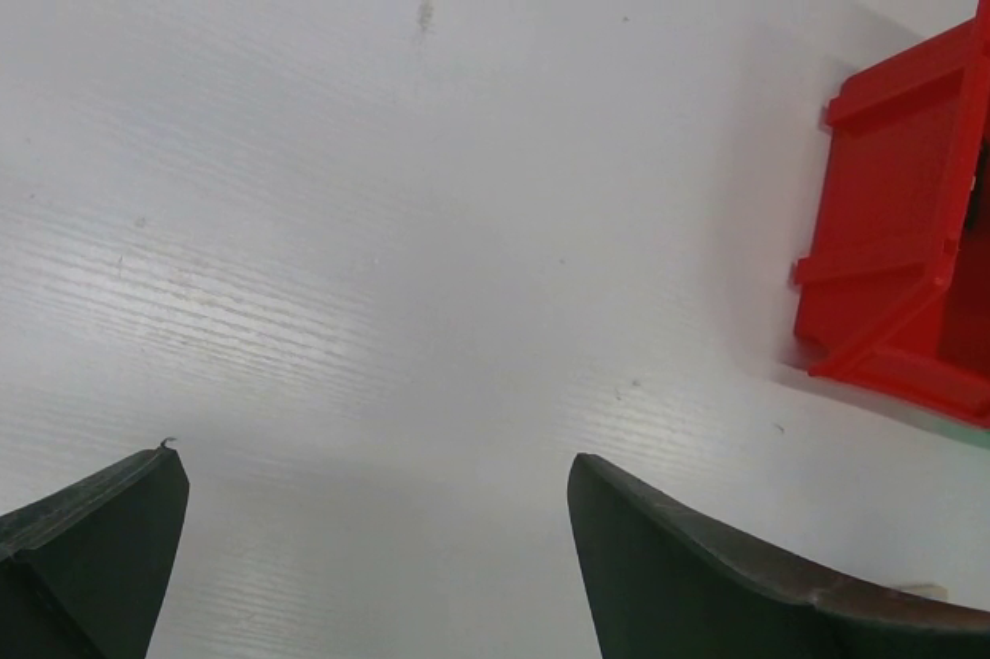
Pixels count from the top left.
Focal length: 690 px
Looking at the gripper, is the red bin seen at (x=927, y=277) off to its left or its right? right
I need the approach-axis distance from the fingertips to the red bin seen at (x=927, y=277). Use centimetres. Round it. 13 centimetres
